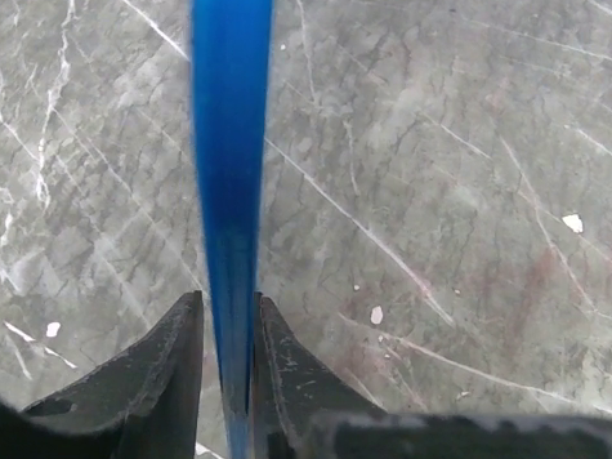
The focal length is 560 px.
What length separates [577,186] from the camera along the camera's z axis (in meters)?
0.284

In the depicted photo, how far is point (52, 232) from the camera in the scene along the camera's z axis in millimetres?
260

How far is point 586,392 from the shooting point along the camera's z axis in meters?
0.233

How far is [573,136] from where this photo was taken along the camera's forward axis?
30.0 centimetres

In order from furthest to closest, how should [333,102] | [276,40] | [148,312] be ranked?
1. [276,40]
2. [333,102]
3. [148,312]

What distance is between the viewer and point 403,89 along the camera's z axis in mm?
314

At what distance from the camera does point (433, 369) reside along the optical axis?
0.235 metres

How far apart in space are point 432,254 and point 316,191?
6.3 centimetres

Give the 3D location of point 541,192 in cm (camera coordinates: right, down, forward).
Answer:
(11.4, -1.8, 28.2)

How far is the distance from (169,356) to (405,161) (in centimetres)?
21.4

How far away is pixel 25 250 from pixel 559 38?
317 mm

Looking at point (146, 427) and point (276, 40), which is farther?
point (276, 40)

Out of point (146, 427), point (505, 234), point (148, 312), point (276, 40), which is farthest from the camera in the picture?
point (276, 40)

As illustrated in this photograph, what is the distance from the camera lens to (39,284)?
0.808 ft

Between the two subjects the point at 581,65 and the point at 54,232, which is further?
the point at 581,65

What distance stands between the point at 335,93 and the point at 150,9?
0.439 ft

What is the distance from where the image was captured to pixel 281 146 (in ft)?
0.958

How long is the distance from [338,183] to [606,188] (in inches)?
5.11

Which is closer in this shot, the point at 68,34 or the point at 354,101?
the point at 354,101

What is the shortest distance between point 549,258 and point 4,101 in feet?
0.975

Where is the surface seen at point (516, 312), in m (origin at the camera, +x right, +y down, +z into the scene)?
(0.090, 0.036, 0.249)

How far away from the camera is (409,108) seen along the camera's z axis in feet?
1.007

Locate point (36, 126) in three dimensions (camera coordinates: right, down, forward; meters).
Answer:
(-0.148, -0.057, 0.294)
